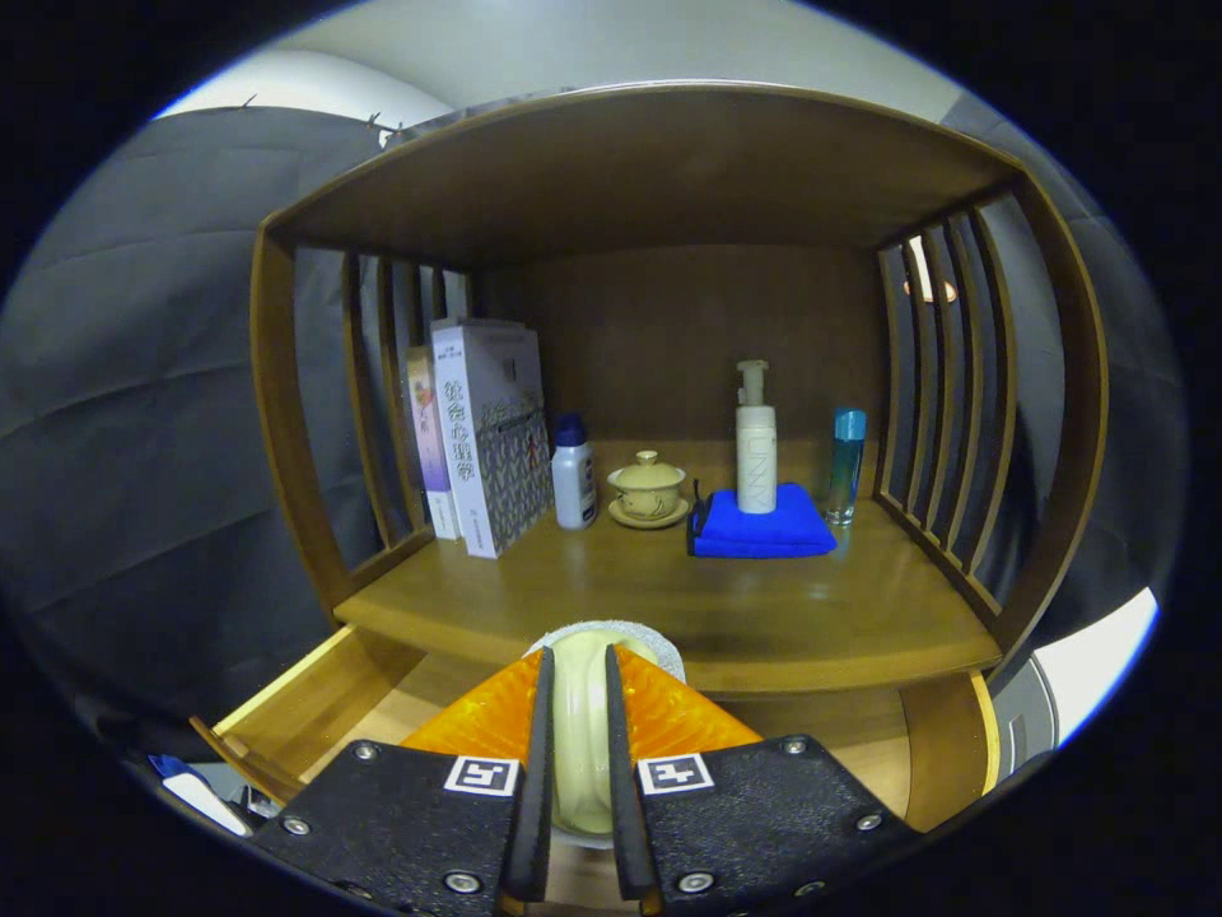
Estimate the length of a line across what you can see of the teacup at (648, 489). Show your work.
True size ~ 8.1 cm
Opposite edges: (609, 489), (685, 489)
Size in pixels = 685 - 609 = 76 px
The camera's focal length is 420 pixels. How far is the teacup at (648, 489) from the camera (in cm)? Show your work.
Distance = focal length * true size / size in pixels = 420 * 8.1 / 76 = 44.8 cm
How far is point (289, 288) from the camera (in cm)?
24.1
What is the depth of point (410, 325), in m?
0.396
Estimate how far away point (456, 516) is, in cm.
44.7
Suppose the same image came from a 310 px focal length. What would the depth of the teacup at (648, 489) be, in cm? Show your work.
Distance = focal length * true size / size in pixels = 310 * 8.1 / 76 = 33.0 cm
